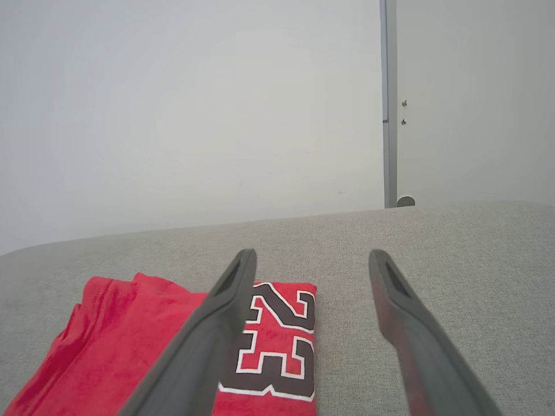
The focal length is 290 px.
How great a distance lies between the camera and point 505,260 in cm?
28.9

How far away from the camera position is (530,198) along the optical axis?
63.8cm

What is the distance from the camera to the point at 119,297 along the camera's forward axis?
278 mm

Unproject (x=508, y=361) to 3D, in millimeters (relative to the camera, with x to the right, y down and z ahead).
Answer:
(181, 121, 201)

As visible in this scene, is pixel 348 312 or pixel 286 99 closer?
pixel 348 312

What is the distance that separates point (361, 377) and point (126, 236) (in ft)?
1.65

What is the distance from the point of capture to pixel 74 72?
0.62 metres

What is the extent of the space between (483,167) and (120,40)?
2.717 feet

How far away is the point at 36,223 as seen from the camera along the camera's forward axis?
0.86 m

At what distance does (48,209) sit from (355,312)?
89.0 centimetres

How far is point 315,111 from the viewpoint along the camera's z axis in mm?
570

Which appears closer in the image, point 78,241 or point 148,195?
point 78,241

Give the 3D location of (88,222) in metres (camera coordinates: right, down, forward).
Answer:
(-0.506, 0.038, 0.822)

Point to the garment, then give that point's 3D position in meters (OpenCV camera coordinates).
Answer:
(125, 339), at (-0.122, 0.106, 0.243)

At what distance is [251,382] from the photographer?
205 mm

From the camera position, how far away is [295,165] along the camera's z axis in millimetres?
634

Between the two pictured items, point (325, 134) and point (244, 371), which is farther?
point (325, 134)

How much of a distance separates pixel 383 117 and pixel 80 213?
2.631 feet
